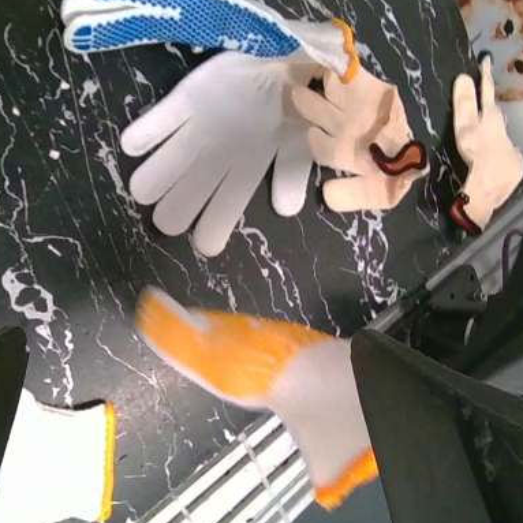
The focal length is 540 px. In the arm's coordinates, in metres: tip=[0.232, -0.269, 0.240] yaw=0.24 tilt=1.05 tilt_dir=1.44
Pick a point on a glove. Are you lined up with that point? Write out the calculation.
Glove: at (284, 368)
Spot straight below the gripper: (4, 323)
Offset right in the picture ≈ 0.067 m
Offset up in the picture ≈ -0.014 m
Picture right, in the arm's axes = (cos(yaw), sin(yaw)) = (cos(0.24), sin(0.24)) = (0.971, 0.238)
Picture up, in the arm's axes = (-sin(yaw), cos(yaw)) = (-0.238, 0.971)
Move = offset right × picture right + offset up × picture up = 0.067 × (0.971, 0.238) + (-0.014) × (-0.238, 0.971) = (0.068, 0.002) m
Goal = tip + move = (0.232, -0.269) + (0.068, 0.002) = (0.300, -0.267) m
Distance to move = √(0.068² + 0.002²) = 0.068 m
Lined up (within 0.02 m)? 0.068 ≥ 0.02, so no
